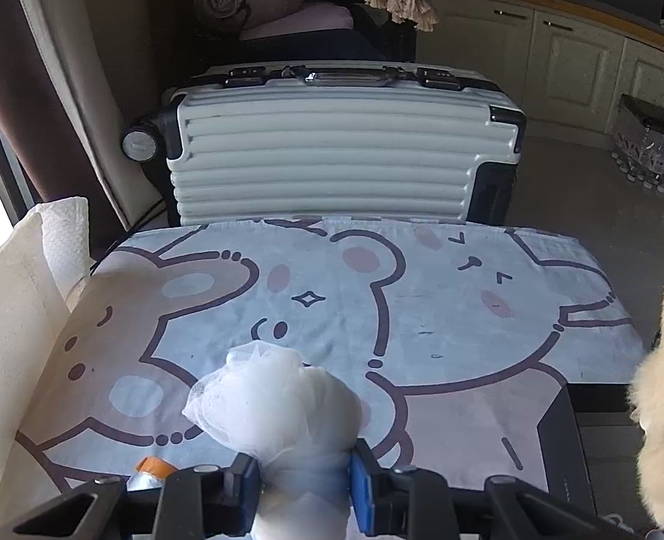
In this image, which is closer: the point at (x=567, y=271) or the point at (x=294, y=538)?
the point at (x=294, y=538)
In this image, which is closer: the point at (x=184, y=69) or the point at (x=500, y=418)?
the point at (x=500, y=418)
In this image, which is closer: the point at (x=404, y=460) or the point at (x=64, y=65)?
the point at (x=404, y=460)
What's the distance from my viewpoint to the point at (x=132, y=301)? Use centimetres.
52.9 cm
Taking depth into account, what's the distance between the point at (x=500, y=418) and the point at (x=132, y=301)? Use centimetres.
44.7 cm
